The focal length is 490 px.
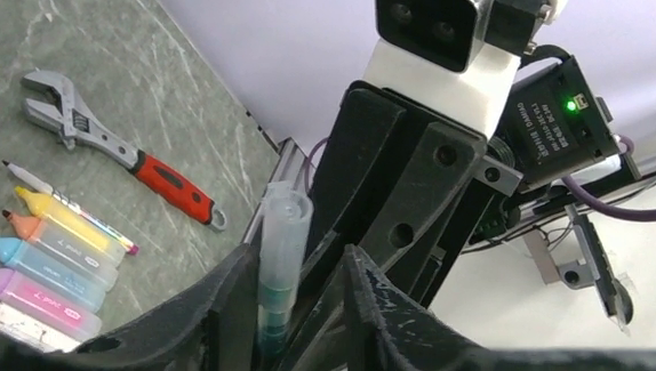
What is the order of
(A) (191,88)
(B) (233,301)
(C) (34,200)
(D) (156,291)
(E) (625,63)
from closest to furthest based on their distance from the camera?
(B) (233,301) < (C) (34,200) < (D) (156,291) < (A) (191,88) < (E) (625,63)

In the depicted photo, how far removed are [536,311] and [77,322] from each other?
1.040 metres

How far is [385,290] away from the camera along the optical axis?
103 millimetres

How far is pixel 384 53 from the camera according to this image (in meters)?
0.204

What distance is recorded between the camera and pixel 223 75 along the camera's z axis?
2.569 feet

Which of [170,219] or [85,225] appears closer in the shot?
[85,225]

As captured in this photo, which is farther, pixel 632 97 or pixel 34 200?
pixel 632 97

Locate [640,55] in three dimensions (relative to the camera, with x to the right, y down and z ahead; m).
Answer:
(0.442, -0.184, 0.701)

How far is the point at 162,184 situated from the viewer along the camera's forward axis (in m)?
0.513

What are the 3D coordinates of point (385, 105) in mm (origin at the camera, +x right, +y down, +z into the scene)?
(22, -30, 188)

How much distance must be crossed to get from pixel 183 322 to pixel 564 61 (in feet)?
0.742

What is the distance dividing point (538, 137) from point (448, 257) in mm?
83

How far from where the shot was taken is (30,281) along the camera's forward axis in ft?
1.164

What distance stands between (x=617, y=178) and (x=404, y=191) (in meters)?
0.395

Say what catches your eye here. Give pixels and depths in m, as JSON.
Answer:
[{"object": "red-handled wrench", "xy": [124, 152], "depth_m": 0.492}]

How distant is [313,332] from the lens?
16.5 cm

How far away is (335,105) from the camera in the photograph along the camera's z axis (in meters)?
0.793

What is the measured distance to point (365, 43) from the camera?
0.724 metres
